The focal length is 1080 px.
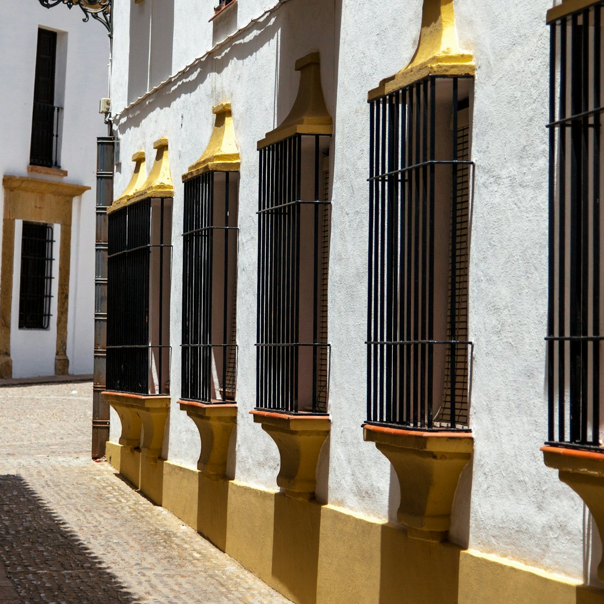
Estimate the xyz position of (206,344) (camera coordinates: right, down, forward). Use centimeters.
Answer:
(-79, 35, 886)

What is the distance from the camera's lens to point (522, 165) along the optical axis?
4820 millimetres

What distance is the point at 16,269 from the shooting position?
2314cm

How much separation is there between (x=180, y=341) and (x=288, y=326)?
10.9 feet

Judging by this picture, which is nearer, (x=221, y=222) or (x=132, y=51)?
(x=221, y=222)

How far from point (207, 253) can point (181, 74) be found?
261 cm

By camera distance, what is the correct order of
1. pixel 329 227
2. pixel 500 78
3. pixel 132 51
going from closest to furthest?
pixel 500 78 → pixel 329 227 → pixel 132 51

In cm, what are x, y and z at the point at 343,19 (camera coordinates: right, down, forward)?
(27, -182, 694)

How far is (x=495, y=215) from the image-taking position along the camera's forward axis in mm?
5043

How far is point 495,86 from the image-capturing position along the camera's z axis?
5.09 m

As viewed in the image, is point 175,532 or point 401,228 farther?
point 175,532

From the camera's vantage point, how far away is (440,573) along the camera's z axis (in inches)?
209

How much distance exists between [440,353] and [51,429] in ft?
38.0

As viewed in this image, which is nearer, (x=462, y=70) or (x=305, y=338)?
(x=462, y=70)

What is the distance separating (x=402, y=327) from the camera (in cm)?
555

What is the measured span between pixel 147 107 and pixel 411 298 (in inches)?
285

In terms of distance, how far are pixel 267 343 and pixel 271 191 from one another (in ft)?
3.52

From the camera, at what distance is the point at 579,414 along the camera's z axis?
4.22 meters

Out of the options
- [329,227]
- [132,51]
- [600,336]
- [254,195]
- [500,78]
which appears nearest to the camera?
[600,336]

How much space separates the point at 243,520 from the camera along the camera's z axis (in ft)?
27.4

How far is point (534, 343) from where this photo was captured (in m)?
4.69

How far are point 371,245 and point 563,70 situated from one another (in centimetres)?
211

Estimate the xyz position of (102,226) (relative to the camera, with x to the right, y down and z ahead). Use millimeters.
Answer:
(-2536, -953, 13672)
